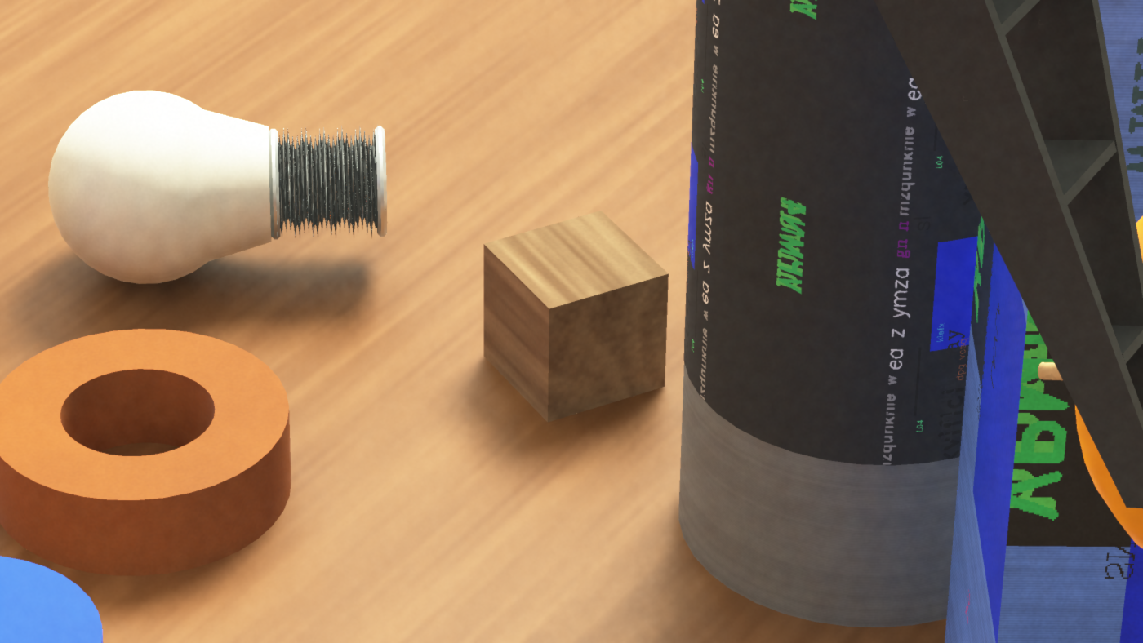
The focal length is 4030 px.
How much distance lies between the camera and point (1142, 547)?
0.564 metres

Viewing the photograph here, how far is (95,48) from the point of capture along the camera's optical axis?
100.3cm

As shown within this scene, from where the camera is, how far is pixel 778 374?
0.784 m

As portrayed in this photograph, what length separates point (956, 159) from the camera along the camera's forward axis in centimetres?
50.6

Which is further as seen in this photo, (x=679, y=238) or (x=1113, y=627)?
(x=679, y=238)

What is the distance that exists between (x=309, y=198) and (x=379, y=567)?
11.0cm

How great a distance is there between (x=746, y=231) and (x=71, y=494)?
149 mm

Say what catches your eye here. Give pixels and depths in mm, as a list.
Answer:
- block (575, 315): 858 mm

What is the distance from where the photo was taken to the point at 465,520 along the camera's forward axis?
83.9cm

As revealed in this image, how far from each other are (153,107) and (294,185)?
3.6cm

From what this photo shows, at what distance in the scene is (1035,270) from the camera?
515 millimetres

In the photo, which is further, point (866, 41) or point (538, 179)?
point (538, 179)

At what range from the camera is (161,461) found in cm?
82.2

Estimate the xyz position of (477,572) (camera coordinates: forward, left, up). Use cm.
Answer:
(82.4, 1.9, -5.1)

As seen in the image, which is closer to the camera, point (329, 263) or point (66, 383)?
point (66, 383)

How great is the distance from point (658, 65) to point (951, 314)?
0.242 m

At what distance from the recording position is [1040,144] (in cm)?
49.8

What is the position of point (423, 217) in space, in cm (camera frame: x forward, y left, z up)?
(93.8, 3.4, 2.4)
